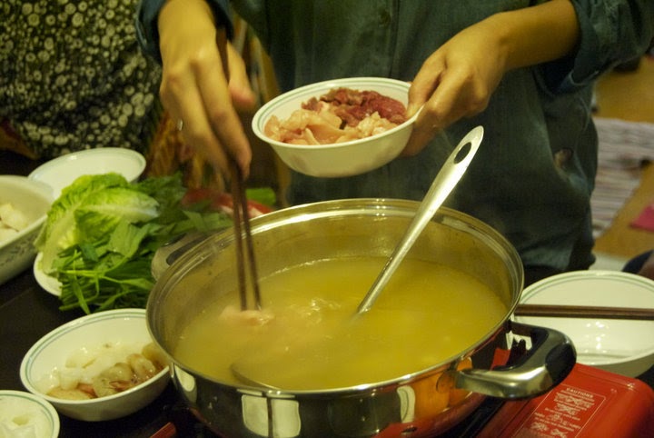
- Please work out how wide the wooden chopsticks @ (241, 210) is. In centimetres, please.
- 0.9 centimetres.
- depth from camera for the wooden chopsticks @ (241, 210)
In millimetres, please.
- 1006 millimetres.
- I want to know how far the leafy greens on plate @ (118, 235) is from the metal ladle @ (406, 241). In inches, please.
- 16.4 inches.
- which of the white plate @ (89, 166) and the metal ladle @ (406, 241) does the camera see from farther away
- The white plate.
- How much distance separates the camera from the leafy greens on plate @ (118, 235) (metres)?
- 1.217 metres.
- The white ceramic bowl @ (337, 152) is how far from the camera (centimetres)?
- 93.6 centimetres.
